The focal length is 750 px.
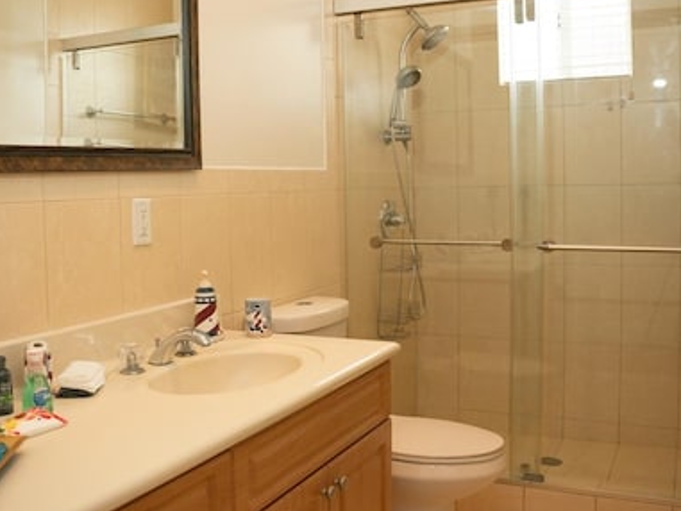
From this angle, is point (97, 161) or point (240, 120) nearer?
point (97, 161)

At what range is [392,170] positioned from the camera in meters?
3.07

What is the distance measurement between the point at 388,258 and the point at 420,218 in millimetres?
211

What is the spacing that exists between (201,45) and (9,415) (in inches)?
46.4

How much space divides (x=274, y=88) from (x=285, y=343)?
37.8 inches

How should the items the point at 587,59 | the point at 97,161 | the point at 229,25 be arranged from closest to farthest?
the point at 97,161
the point at 229,25
the point at 587,59

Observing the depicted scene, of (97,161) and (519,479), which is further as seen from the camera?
(519,479)

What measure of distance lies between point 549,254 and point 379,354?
1357 mm

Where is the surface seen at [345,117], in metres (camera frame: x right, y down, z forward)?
(0.02, -0.56, 2.99)

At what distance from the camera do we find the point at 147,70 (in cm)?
191

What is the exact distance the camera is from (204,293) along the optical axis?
2007mm

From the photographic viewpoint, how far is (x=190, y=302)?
2.07 m

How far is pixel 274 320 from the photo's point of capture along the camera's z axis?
2309mm

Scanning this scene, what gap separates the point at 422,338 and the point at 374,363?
1347 millimetres

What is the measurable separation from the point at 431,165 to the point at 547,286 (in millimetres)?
678

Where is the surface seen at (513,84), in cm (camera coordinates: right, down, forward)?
(67, -66, 289)

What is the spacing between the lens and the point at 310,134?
9.07ft

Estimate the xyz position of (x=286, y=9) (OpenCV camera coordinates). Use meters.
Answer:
(-0.19, -0.86, 2.58)

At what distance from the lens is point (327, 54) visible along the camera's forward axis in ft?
9.45

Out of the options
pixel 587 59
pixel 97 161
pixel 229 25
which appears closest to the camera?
pixel 97 161

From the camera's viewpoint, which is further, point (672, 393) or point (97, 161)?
point (672, 393)

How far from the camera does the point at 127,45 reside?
6.03 ft

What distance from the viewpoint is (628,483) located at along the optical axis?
293 cm
